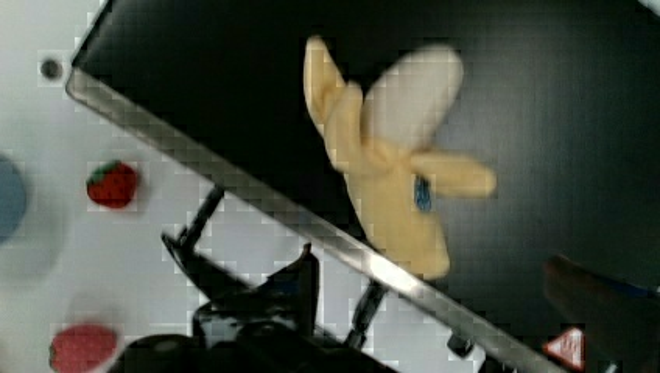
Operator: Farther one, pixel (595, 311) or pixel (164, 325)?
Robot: Pixel (164, 325) is further.
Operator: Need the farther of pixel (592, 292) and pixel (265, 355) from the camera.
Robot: The farther one is pixel (592, 292).
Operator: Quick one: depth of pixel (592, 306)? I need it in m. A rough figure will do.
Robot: Depth: 0.14 metres.
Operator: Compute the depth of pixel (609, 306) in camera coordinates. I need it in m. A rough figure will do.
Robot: Depth: 0.14 metres.
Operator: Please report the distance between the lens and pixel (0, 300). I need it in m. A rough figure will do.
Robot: Approximately 0.35 metres.
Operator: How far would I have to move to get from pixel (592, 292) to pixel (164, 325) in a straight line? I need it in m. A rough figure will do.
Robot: I get 0.29 metres.
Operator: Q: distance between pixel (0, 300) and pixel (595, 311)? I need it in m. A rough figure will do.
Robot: They're about 0.39 metres apart.
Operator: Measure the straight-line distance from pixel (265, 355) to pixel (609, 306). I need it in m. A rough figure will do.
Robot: Estimated: 0.10 metres.
